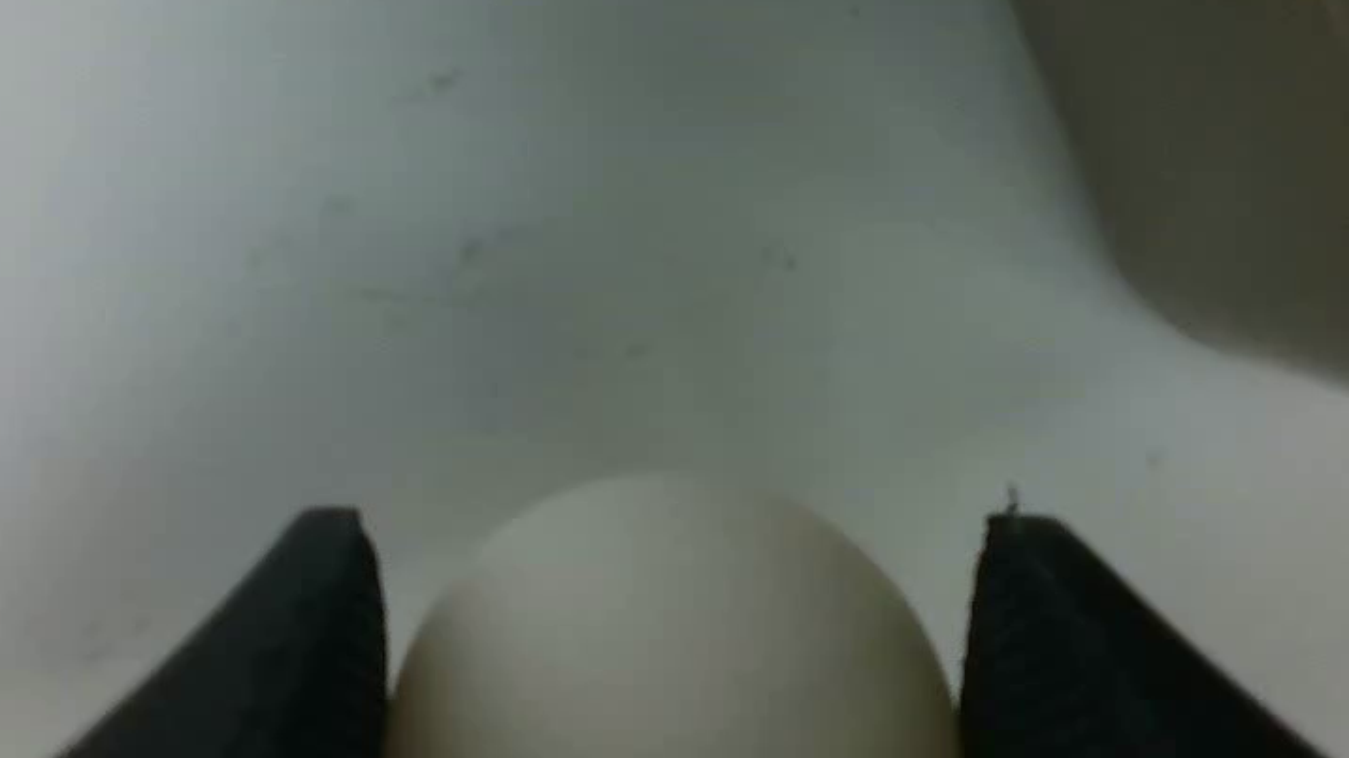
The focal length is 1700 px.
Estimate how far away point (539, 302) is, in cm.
14.3
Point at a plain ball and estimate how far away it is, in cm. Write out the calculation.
Location: (671, 708)
Endpoints: (400, 678), (944, 678)
Apparent size = 944 - 400 = 544 px
Real size ≈ 3.4 cm
Distance = focal length * real size / apparent size = 1700 * 3.4 / 544 = 10.6 cm
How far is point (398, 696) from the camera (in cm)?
10.7
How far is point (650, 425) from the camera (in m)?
0.143
